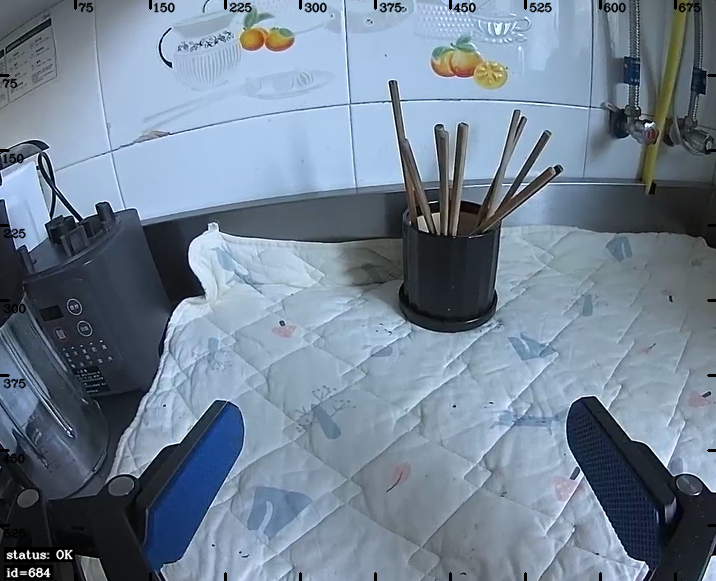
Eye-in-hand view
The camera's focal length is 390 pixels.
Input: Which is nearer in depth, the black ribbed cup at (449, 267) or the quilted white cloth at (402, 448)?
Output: quilted white cloth
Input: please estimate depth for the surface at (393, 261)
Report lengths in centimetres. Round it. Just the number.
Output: 50
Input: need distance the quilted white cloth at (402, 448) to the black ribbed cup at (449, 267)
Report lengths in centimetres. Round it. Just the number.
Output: 18
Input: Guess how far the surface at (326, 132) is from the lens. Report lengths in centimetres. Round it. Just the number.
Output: 45
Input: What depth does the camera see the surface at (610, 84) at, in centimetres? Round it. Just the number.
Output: 41
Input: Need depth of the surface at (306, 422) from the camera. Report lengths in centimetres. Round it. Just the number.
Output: 32
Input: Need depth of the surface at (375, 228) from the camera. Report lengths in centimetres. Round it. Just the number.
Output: 49
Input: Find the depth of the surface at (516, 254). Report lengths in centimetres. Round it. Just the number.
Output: 49
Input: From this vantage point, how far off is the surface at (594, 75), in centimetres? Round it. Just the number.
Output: 41
